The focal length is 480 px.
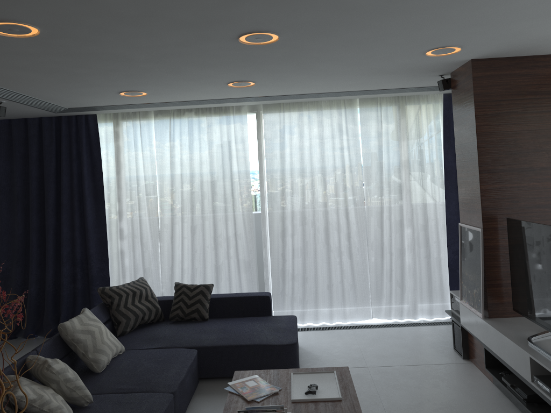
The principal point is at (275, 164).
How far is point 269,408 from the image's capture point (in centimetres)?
268

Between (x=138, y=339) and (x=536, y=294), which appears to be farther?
(x=138, y=339)

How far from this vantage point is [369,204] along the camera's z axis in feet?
17.8

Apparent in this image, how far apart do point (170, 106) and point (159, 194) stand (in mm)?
1057

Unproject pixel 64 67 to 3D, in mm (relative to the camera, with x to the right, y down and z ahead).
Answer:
(-1494, -686, 3371)

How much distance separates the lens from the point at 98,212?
18.2 feet

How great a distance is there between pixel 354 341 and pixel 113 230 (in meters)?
3.00

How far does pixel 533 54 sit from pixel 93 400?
13.3 ft

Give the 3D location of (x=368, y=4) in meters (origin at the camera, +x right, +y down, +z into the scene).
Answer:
(0.48, -0.82, 2.44)

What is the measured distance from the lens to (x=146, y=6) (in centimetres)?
231

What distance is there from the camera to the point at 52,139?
18.2 ft

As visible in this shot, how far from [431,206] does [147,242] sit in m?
3.33

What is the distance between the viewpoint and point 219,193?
559 cm

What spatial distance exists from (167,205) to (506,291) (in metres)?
3.65

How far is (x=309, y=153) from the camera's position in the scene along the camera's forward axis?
549 cm

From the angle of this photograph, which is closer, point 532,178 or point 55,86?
point 532,178

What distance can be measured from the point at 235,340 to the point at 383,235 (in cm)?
216

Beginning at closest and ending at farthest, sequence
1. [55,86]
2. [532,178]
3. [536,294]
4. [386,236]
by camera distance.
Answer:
1. [536,294]
2. [532,178]
3. [55,86]
4. [386,236]

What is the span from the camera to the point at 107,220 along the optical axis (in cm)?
559

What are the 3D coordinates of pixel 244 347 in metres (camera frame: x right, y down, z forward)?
(-0.27, 1.55, 4.01)

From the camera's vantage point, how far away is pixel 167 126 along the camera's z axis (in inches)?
221

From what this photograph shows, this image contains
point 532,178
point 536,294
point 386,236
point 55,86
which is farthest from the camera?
point 386,236

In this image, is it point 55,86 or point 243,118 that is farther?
point 243,118
